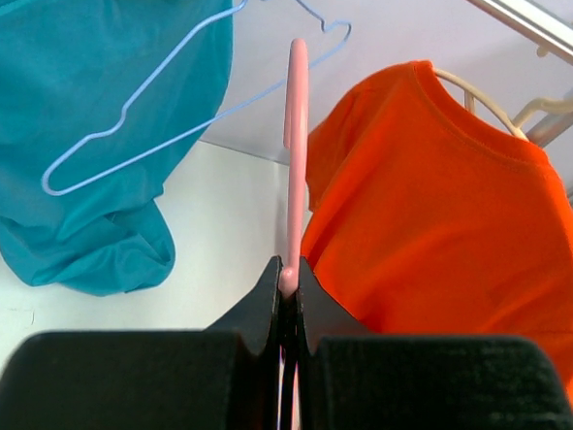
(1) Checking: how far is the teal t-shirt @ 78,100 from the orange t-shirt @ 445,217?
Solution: It comes to 364 mm.
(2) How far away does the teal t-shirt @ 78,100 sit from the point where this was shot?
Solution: About 342 mm from the camera.
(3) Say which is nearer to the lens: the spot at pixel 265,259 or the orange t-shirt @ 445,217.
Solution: The orange t-shirt @ 445,217 is closer to the camera.
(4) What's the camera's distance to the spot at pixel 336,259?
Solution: Maybe 521 mm.
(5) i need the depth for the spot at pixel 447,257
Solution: 379 mm.
